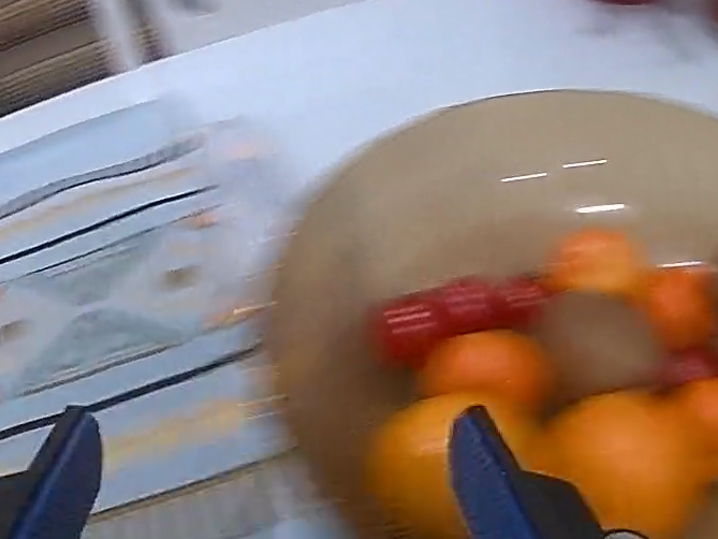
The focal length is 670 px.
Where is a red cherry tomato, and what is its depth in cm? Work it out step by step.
Position in the image: (406, 330)
Endpoints: (374, 343), (443, 321)
Span in the image = √((443 - 374)² + (343 - 321)²) = 72 px
Actual span ≈ 3.0 cm
Distance = focal length · actual span / span in the image = 670 · 3.0 / 72 = 27.9 cm
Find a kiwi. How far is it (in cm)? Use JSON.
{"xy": [602, 345], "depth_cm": 22.8}
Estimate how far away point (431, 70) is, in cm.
49.8
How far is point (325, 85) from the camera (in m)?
0.509
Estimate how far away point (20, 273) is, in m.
0.382
